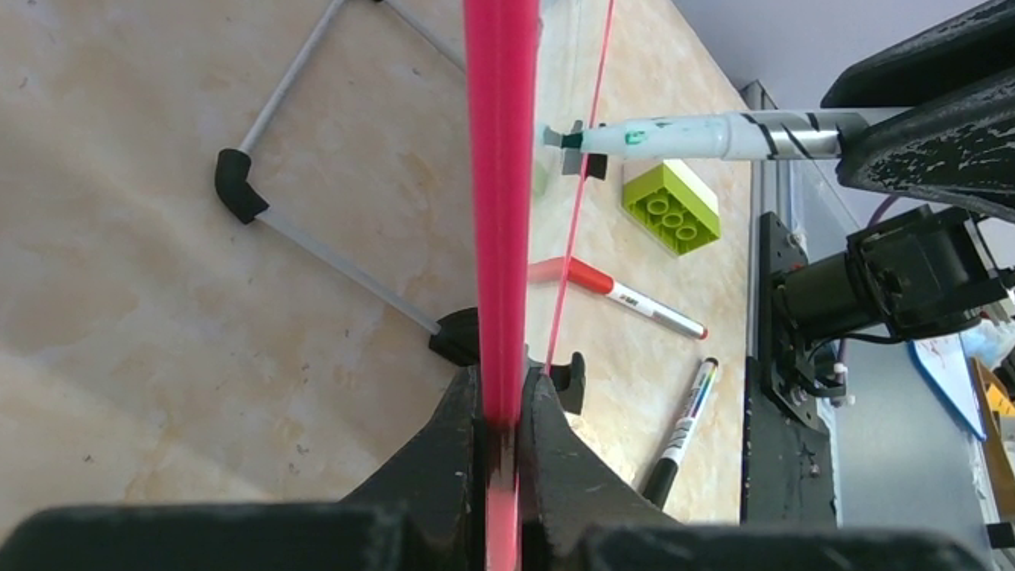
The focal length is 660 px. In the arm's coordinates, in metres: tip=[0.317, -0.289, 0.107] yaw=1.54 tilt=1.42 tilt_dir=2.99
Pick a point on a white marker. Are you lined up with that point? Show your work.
White marker: at (738, 136)
Where the gripper would land if lowered straight down: (309, 472)
Gap right in the picture ≈ 0.011 m
Gap up in the picture ≈ 0.039 m
Picture right, in the arm's axes = (cos(yaw), sin(yaw)) = (cos(1.54), sin(1.54)) = (0.031, 1.000)
Picture up, in the arm's axes = (-sin(yaw), cos(yaw)) = (-1.000, 0.031)
Move = gap right · picture right + gap up · picture up = 0.011 · (0.031, 1.000) + 0.039 · (-1.000, 0.031) = (-0.039, 0.012) m
Target = tip + move = (0.317, -0.289) + (-0.039, 0.012) = (0.278, -0.277) m
Distance to move = √((-0.039)² + 0.012²) = 0.041 m
Lined up (within 0.02 m)? 0.041 ≥ 0.02, so no
